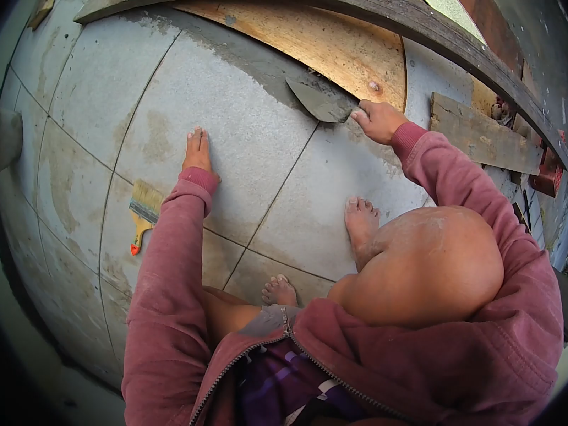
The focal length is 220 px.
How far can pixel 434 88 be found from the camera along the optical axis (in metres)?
0.421

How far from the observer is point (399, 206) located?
542mm

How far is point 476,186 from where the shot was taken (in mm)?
198

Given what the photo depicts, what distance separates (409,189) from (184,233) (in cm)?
55.1

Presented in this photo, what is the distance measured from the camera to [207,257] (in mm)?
530

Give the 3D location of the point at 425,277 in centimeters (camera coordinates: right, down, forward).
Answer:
(10.2, 5.2, 13.2)

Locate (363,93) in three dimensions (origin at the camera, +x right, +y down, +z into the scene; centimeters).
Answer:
(17.7, -26.1, 40.8)

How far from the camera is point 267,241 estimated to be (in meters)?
0.528

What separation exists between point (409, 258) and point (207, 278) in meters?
0.525

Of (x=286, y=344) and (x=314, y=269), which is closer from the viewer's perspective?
(x=286, y=344)

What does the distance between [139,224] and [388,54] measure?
75.5cm

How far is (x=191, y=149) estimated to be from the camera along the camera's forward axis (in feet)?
1.265

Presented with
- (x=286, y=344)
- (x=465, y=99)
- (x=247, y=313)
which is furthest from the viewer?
(x=465, y=99)

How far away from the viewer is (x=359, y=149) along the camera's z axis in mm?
475

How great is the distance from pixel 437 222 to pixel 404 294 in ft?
0.208

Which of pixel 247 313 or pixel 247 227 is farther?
pixel 247 227

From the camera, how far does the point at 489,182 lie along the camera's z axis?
19.5 centimetres

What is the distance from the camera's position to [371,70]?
395 millimetres

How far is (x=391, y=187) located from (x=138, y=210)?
0.638 metres

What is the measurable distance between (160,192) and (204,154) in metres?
0.173

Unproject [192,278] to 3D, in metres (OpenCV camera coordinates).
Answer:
(-0.117, 0.087, 0.253)

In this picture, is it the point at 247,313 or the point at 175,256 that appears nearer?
the point at 175,256

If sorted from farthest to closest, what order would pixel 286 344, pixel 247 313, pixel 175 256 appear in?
1. pixel 247 313
2. pixel 175 256
3. pixel 286 344
